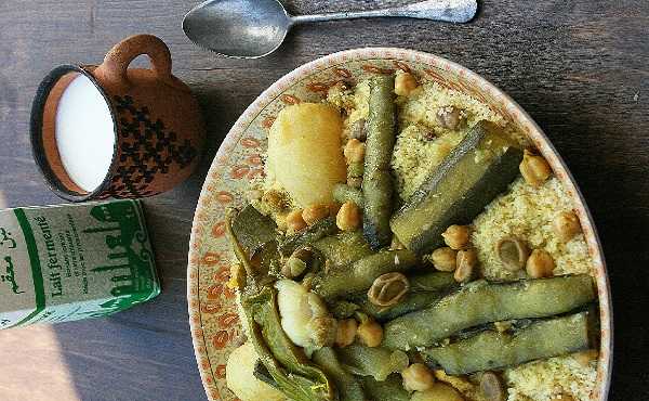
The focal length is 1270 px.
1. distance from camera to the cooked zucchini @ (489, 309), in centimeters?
around 71 centimeters
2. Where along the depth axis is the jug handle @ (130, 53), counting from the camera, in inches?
around 31 inches
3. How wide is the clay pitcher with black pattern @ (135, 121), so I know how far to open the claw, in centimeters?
around 10 centimeters
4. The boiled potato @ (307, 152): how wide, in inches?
around 2 inches
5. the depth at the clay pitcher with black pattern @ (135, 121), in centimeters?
around 81 centimeters
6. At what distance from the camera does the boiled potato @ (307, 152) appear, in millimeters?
around 786 millimeters
